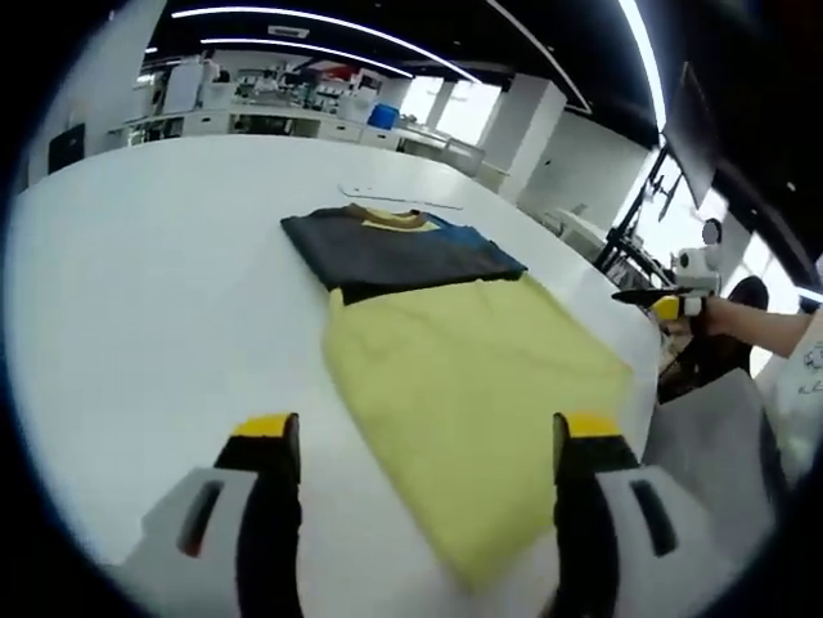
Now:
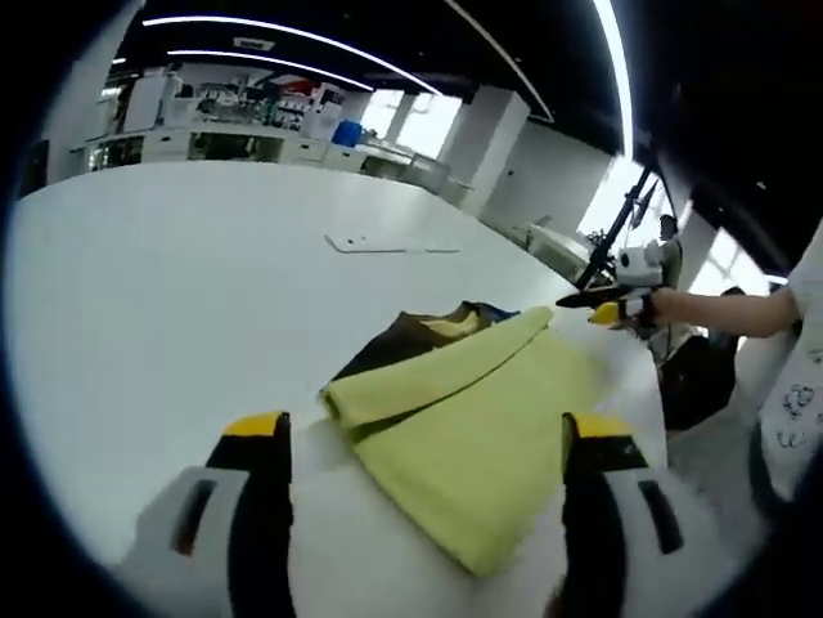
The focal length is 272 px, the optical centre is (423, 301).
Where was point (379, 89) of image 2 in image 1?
[419, 76]
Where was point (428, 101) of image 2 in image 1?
[468, 88]
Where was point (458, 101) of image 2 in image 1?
[497, 89]
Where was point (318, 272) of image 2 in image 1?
[326, 205]
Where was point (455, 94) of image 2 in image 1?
[494, 82]
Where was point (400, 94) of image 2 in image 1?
[440, 81]
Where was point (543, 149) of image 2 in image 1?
[580, 140]
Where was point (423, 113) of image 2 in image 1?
[463, 101]
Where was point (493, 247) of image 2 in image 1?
[502, 214]
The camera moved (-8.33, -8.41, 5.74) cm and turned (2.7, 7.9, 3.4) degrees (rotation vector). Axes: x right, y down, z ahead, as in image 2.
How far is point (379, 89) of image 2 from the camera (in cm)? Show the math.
Same point in image 1: (419, 76)
Lens distortion: too large to triangulate
Depth by eye ≈ 561.7 cm
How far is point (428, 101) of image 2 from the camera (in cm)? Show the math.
Same point in image 1: (468, 88)
Lens distortion: too large to triangulate
Depth by eye ≈ 509.2 cm
